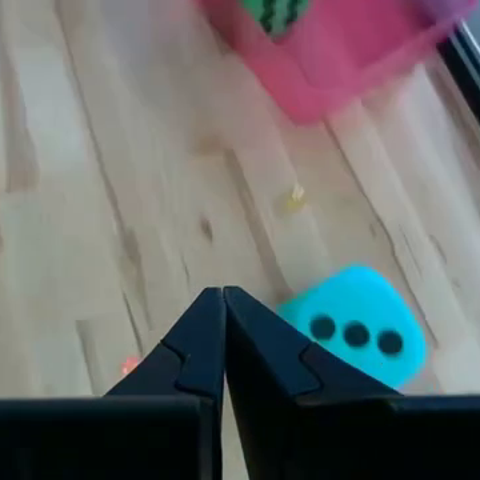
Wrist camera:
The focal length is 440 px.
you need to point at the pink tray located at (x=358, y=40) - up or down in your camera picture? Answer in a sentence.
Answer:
It has to go up to point at the pink tray.
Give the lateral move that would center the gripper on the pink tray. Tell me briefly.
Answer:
From here, 6.3 in to the right.
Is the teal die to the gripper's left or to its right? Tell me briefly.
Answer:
Right, that's it.
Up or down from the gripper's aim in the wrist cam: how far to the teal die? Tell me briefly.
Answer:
Around 3.5 in down, I think.
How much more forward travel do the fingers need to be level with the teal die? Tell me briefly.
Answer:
The teal die: 5.8 in.
